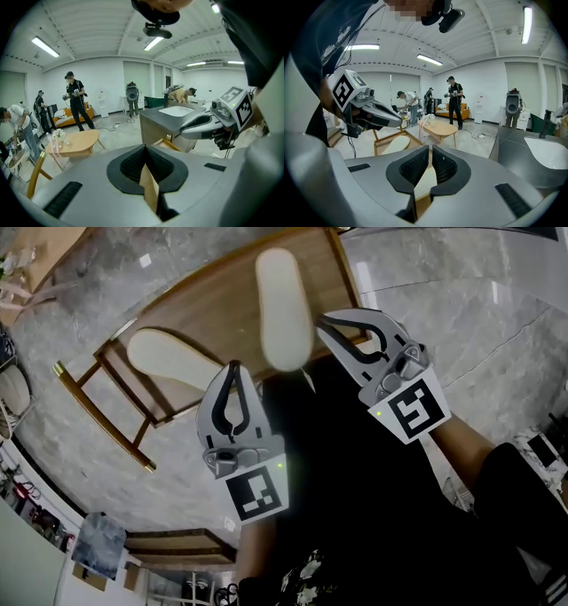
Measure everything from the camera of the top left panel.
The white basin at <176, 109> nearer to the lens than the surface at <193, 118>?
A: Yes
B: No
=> B
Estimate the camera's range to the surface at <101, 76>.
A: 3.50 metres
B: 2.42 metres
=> B
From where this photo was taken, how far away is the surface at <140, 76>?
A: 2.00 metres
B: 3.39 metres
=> B
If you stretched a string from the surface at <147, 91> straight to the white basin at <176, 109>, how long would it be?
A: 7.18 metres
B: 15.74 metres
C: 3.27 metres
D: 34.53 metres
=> C
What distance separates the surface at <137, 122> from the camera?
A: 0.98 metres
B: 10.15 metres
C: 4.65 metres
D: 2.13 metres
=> D
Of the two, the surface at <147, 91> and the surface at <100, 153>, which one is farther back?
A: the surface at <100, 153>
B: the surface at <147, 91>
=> B
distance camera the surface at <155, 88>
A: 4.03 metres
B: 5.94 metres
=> A
